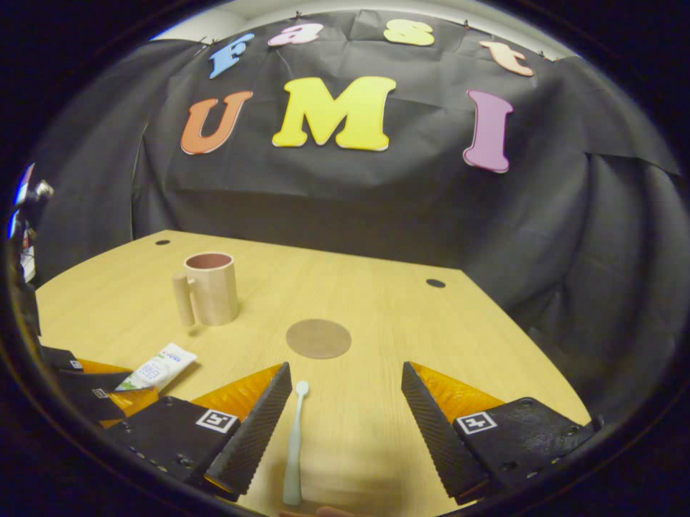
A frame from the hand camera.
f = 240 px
**Tell me if the spot at pixel (310, 151) is nearer to the camera than 840 mm. Write 1 for yes and 0 for no.**
1

**Depth reading at the round brown coaster seen at (319, 338)? In mm, please.**
303 mm

**Give the depth of the beige cup seen at (208, 289) relative to the camera. In mm, please.**
268 mm

**Give me the depth of the spot at pixel (484, 369). In mm, please.**
242 mm

**How much more distant from the viewpoint is the spot at pixel (366, 139) than the spot at pixel (349, 408)? In mm, please.**
389 mm

